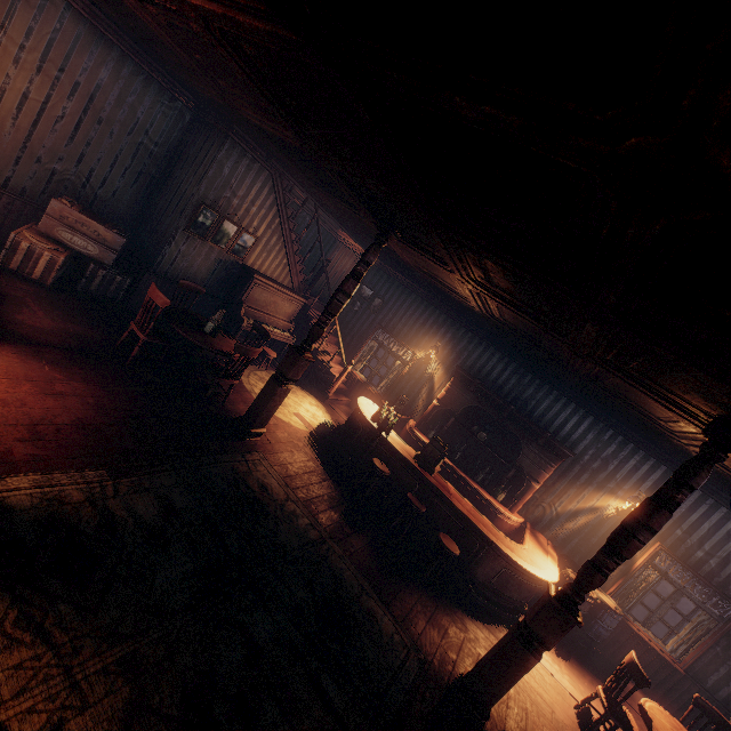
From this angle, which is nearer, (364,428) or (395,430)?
(364,428)

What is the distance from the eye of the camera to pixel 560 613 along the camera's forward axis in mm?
3703

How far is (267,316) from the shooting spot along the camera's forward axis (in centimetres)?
891

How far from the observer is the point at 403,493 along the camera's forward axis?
680 cm

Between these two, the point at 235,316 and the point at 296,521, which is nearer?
the point at 296,521

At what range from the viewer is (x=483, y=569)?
6.08 m

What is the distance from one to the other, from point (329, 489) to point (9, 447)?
13.4 feet

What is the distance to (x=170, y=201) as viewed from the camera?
7027mm

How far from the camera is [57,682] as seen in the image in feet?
7.22

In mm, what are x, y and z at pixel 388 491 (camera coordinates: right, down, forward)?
(448, 2414, 6992)

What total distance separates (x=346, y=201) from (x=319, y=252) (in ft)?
19.8

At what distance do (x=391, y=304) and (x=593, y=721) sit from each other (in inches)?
359

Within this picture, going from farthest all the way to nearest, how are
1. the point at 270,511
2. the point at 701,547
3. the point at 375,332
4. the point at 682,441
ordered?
the point at 375,332, the point at 701,547, the point at 682,441, the point at 270,511

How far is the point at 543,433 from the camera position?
8031 millimetres

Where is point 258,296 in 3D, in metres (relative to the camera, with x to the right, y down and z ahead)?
(-2.49, -1.61, 8.53)

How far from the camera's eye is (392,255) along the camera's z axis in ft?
26.2

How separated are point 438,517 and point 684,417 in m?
3.95

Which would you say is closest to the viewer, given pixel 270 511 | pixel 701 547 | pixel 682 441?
pixel 270 511

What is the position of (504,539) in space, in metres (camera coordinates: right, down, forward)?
(2.42, 3.04, 6.38)

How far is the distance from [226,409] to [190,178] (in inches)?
173

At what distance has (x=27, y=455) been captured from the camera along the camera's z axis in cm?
333

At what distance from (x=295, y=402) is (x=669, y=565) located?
826 cm
